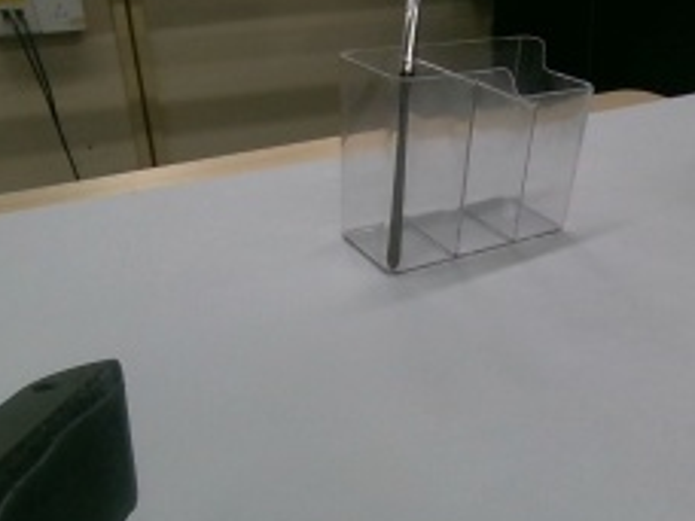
Input: Check whether the width of the organizer is under 6 centimetres. Reply YES or NO.
Output: NO
